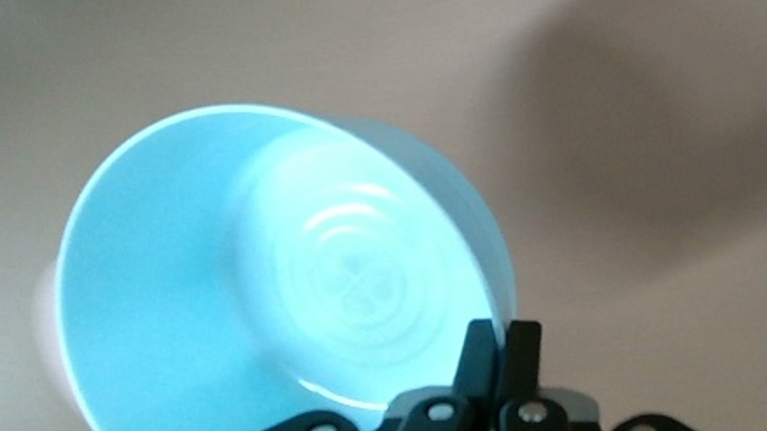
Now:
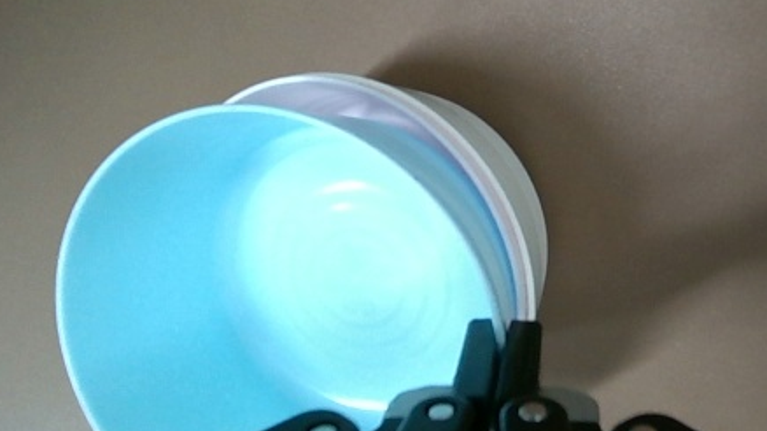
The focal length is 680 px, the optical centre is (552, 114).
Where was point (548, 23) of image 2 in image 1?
hidden
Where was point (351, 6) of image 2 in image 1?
hidden
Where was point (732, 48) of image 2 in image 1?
hidden
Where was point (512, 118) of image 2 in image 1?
hidden
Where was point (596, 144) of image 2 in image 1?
hidden
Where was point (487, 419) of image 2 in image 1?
on the gripper
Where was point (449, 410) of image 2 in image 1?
on the gripper
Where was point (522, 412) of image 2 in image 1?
on the gripper
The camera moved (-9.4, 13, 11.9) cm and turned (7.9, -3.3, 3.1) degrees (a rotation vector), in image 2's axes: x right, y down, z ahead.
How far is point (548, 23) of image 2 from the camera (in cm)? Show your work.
Same point in image 1: hidden, so can't triangulate
Depth by eye ≈ 21.3 cm
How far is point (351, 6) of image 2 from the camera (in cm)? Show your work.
Same point in image 1: hidden, so can't triangulate
Depth by eye ≈ 23.4 cm
